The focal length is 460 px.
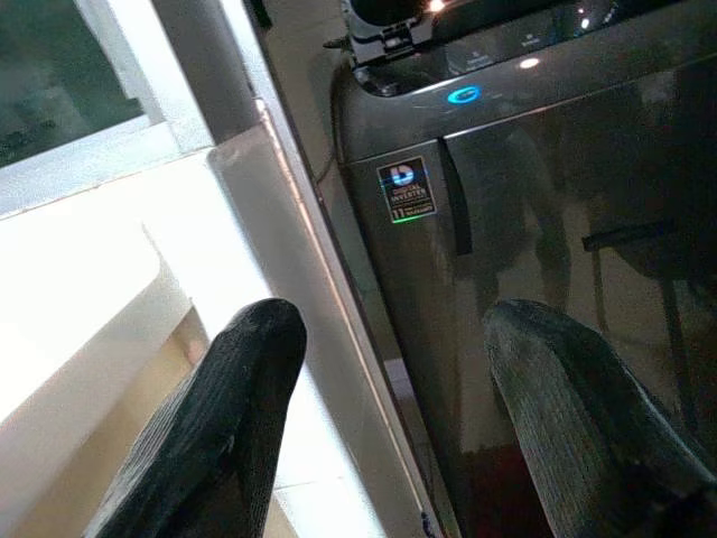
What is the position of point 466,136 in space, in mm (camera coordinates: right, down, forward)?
(89, -114, 384)

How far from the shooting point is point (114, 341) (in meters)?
0.209

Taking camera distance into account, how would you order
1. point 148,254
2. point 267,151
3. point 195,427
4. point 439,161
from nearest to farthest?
point 195,427 < point 148,254 < point 267,151 < point 439,161

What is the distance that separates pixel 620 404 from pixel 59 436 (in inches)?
7.39

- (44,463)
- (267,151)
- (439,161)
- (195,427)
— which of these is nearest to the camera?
(195,427)

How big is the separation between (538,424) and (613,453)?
21 millimetres

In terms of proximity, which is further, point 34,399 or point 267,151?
point 267,151

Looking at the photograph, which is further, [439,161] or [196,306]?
[439,161]

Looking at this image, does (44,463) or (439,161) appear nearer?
(44,463)

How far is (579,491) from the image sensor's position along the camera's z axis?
0.064 m

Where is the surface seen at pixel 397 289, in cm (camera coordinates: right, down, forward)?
(3.5, 1.9, 44.9)

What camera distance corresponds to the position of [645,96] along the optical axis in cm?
36.5

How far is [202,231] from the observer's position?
253 millimetres

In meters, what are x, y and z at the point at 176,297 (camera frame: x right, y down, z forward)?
(-0.107, 0.016, 0.262)

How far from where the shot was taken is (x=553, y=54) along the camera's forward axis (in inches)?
14.19

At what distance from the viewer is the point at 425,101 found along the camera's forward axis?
0.381 m

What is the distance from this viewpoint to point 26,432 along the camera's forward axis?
0.522 ft

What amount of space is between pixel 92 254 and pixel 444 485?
1.624 feet

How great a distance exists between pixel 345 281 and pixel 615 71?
0.912 ft

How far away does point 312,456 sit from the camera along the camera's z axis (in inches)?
12.97

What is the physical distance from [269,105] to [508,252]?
245mm

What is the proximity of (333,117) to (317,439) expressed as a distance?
268 mm

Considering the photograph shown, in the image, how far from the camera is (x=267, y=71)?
340mm
